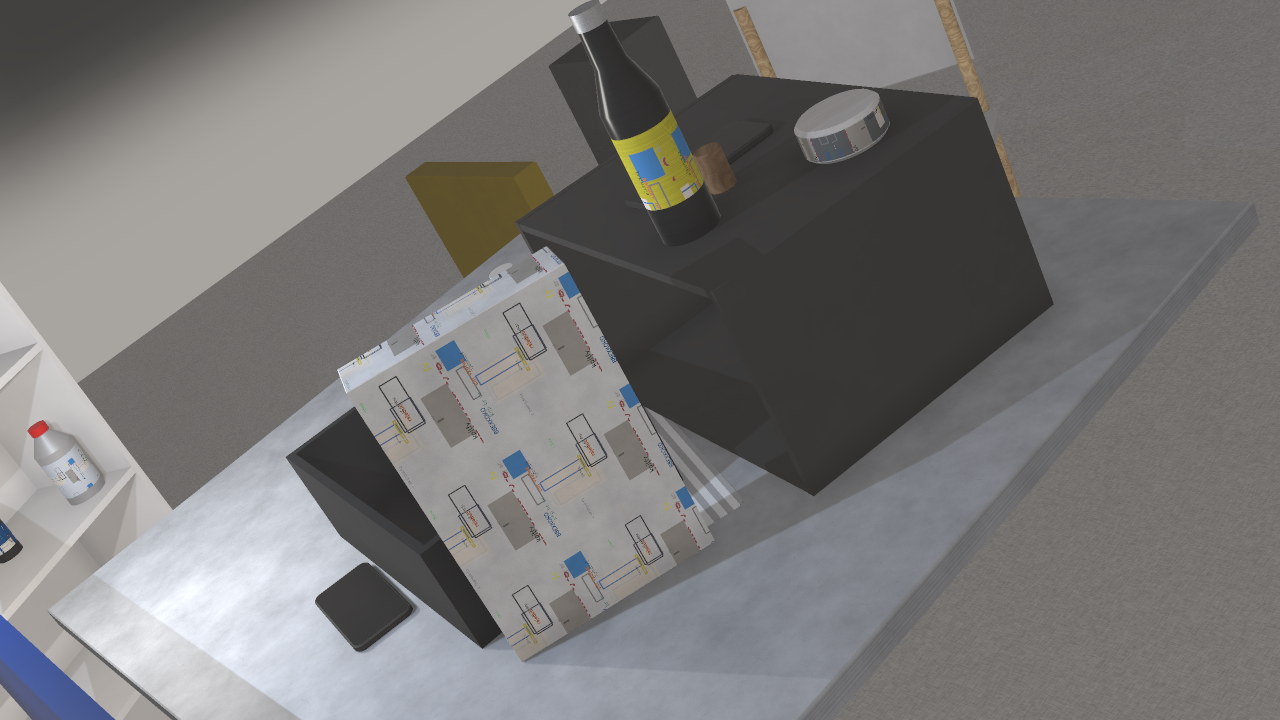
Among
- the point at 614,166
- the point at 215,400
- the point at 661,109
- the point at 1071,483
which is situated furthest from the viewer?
the point at 215,400

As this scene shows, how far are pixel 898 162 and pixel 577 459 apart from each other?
38.9 centimetres

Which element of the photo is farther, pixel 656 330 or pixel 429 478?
pixel 656 330

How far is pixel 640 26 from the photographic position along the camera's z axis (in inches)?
165.23

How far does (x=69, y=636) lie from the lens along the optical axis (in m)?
2.498

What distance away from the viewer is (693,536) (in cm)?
133.0

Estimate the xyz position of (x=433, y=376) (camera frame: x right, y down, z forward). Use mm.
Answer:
(-171, 14, 1199)

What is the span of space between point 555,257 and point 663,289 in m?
0.482

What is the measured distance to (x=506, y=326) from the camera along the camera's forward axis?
3.954ft

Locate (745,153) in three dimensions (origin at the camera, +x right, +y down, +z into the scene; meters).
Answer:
(0.106, -0.208, 1.462)

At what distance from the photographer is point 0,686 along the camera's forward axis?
7.753ft

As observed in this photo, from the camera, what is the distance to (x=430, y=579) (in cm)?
134.9

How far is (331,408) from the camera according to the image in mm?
2009

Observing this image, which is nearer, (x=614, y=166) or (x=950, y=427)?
(x=950, y=427)

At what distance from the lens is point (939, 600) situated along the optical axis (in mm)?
2452

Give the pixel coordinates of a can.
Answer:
[841,126]

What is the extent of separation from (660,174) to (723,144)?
200mm

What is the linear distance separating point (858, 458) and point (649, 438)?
0.206 meters

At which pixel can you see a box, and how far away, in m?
[528,452], 1.249 m
